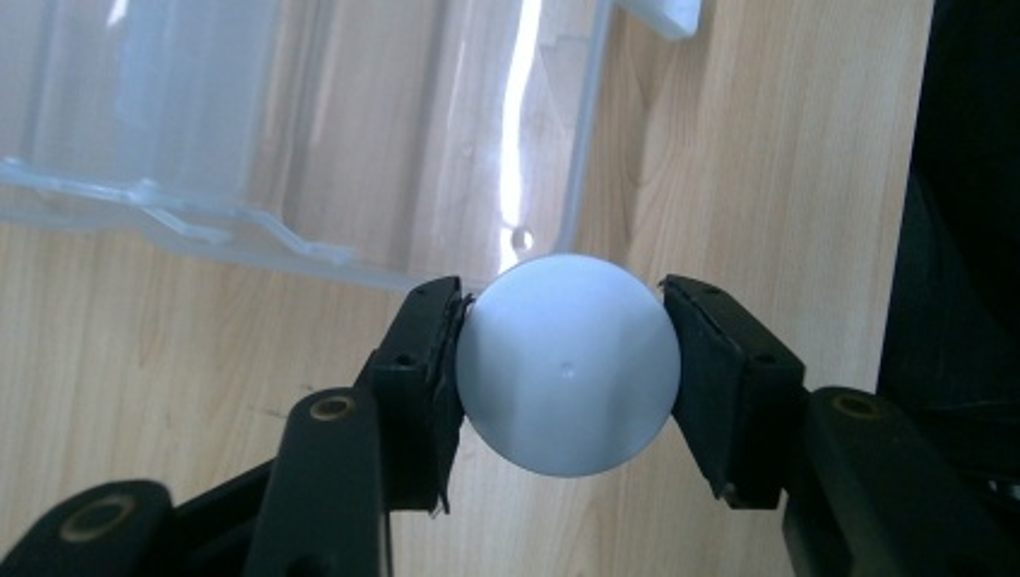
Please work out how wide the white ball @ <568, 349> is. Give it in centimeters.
3.8

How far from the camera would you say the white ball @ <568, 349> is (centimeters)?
8.8

